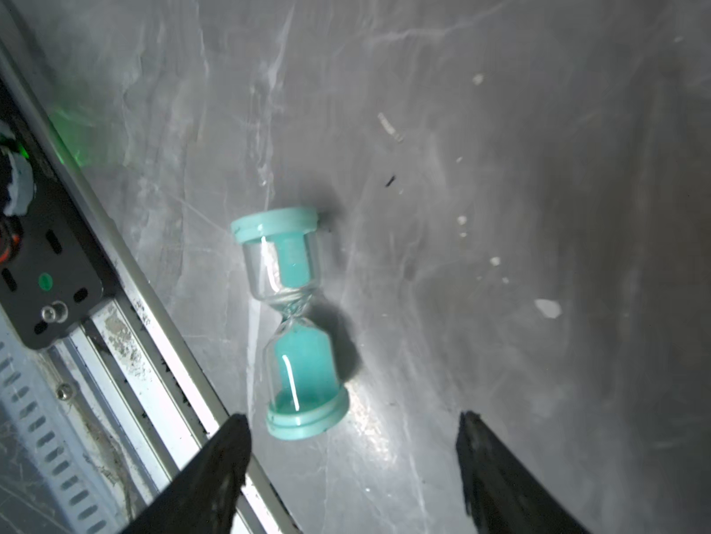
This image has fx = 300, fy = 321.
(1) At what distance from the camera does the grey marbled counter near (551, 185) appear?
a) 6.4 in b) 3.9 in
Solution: a) 6.4 in
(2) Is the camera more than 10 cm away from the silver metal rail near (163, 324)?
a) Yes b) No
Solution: a) Yes
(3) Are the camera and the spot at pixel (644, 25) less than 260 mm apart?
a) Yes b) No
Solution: a) Yes
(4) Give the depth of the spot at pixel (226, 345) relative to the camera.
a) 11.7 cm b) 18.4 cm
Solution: b) 18.4 cm
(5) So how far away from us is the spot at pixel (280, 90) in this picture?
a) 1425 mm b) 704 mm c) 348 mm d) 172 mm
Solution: d) 172 mm
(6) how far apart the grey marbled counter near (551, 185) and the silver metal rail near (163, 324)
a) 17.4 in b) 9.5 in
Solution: b) 9.5 in
